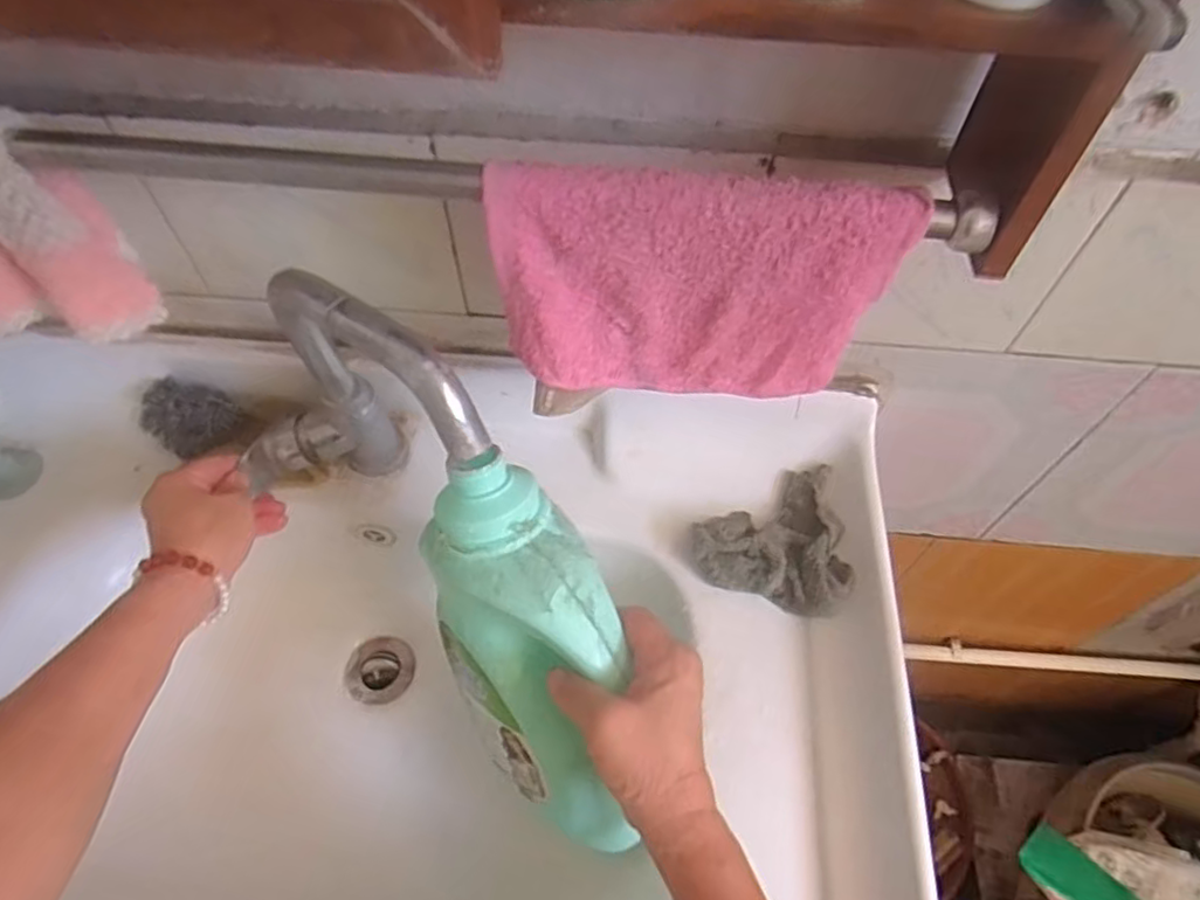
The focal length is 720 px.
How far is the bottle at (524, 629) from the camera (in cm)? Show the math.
Endpoints: (457, 464), (627, 851)
Physical span ≈ 24.0 cm
Span in pixels = √((627 - 457)² + (851 - 464)²) = 423 px
Depth = focal length × physical span / span in pixels = 720 × 24.0 / 423 = 40.9 cm
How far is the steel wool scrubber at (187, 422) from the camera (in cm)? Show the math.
Endpoints: (139, 417), (247, 417)
Physical span ≈ 8.8 cm
Span in pixels = 247 - 139 = 108 px
Depth = focal length × physical span / span in pixels = 720 × 8.8 / 108 = 58.7 cm
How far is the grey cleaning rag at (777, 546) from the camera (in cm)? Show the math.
Endpoints: (687, 536), (842, 536)
Physical span ≈ 11.7 cm
Span in pixels = 842 - 687 = 155 px
Depth = focal length × physical span / span in pixels = 720 × 11.7 / 155 = 54.3 cm
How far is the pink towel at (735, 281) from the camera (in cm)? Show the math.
Endpoints: (483, 206), (929, 226)
Physical span ≈ 24.4 cm
Span in pixels = √((929 - 483)² + (226 - 206)²) = 446 px
Depth = focal length × physical span / span in pixels = 720 × 24.4 / 446 = 39.4 cm
